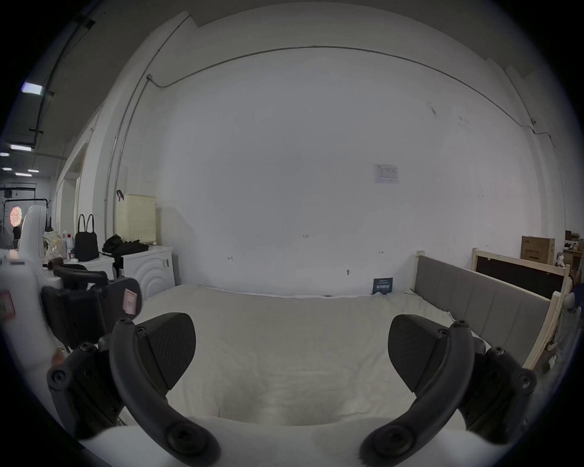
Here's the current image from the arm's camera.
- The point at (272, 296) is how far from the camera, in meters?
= 1.286
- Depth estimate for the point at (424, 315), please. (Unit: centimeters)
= 74.8
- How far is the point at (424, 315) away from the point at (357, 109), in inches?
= 66.8
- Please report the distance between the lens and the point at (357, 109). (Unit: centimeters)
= 123.4
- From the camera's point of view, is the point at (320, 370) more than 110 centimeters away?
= nope
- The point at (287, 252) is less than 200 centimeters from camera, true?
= yep
